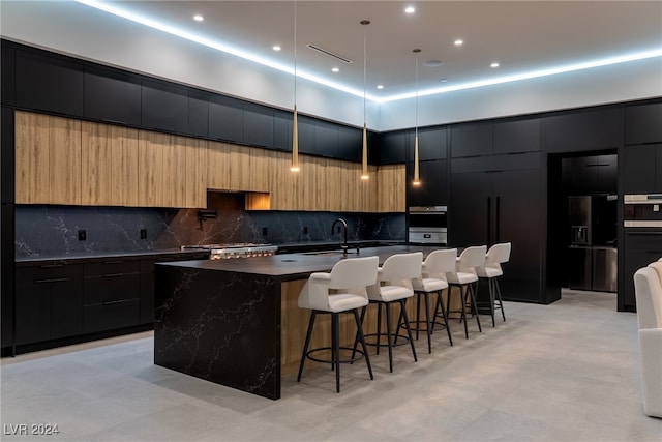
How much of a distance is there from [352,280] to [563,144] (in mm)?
5141

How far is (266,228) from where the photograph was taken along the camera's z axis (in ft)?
25.2

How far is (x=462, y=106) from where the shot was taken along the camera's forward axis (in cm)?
815

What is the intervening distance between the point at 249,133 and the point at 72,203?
101 inches

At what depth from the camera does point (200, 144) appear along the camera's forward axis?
6.25m

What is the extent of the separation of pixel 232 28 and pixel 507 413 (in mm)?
4722

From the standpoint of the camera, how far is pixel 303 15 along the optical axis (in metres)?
5.18

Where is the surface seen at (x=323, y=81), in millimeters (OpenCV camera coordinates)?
(-122, -2200, 7871)

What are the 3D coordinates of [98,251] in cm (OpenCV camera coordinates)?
(-259, 33, 557)

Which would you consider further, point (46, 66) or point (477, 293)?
point (477, 293)

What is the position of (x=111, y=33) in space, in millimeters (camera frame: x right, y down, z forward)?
(-2300, -1959, 5227)

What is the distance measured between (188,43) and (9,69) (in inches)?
80.0

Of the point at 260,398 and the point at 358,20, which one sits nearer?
the point at 260,398

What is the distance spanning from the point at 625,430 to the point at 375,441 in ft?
4.87

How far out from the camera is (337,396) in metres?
3.44

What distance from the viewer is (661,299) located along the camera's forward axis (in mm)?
3381

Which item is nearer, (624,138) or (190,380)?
(190,380)

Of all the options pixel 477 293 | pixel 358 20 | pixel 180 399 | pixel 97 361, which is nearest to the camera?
pixel 180 399

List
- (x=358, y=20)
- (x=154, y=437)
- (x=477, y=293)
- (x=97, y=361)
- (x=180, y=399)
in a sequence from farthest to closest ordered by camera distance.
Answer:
(x=477, y=293) > (x=358, y=20) > (x=97, y=361) > (x=180, y=399) > (x=154, y=437)

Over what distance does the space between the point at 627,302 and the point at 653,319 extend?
3.98 m

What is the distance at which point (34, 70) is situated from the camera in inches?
185

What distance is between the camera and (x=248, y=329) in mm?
3531

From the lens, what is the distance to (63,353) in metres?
4.59
